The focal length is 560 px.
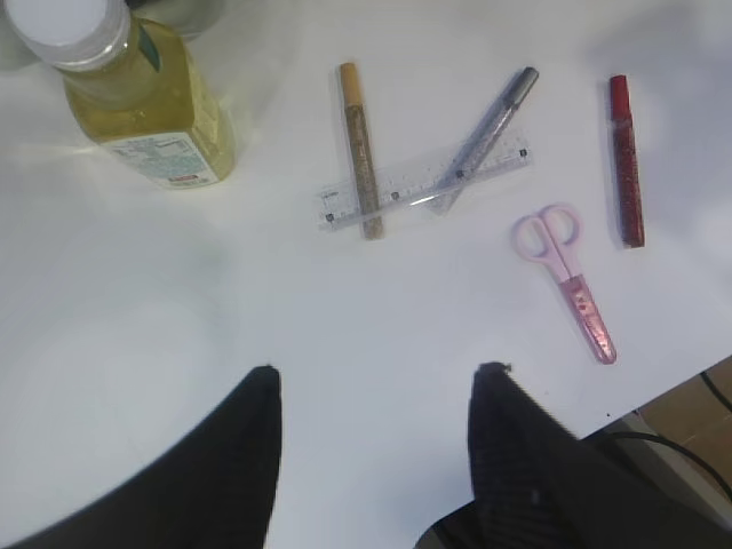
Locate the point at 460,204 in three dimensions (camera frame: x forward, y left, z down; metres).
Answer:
(0.417, -0.069, -0.039)

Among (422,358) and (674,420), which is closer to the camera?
(422,358)

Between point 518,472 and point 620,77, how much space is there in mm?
409

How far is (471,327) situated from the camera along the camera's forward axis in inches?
16.18

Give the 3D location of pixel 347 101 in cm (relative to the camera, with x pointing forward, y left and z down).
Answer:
(40.9, 1.4, -11.3)

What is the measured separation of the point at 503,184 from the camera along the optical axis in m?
0.42

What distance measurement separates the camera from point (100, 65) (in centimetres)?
22.1

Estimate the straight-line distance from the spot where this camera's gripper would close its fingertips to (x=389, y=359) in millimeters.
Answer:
288

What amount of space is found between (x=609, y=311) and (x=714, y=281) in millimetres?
85

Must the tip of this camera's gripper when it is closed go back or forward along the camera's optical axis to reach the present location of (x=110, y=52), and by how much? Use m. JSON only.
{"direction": "forward", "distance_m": 0.097}

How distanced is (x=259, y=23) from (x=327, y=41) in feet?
0.17

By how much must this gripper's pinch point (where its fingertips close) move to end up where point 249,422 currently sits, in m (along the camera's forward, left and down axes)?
(-0.028, 0.021, -0.005)

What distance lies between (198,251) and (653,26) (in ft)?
1.26

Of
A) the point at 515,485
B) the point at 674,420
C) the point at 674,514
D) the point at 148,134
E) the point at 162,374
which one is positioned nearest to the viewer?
the point at 674,514

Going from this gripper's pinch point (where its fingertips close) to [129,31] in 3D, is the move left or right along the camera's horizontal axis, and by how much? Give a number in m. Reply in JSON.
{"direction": "left", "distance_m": 0.095}

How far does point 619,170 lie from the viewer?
1.390 ft

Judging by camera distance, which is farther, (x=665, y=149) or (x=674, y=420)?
(x=674, y=420)

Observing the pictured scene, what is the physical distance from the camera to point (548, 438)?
8.7 cm

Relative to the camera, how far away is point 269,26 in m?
0.42

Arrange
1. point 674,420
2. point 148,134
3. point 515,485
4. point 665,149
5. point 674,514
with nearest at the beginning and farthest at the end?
point 674,514 → point 515,485 → point 148,134 → point 665,149 → point 674,420

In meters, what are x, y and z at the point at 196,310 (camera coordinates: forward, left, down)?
(0.398, 0.120, 0.038)

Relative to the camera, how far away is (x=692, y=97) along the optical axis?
437mm

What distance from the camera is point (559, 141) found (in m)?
0.43

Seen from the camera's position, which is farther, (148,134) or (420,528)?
(420,528)

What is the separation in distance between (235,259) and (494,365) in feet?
0.67

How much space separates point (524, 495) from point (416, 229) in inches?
13.08

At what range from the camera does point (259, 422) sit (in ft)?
0.32
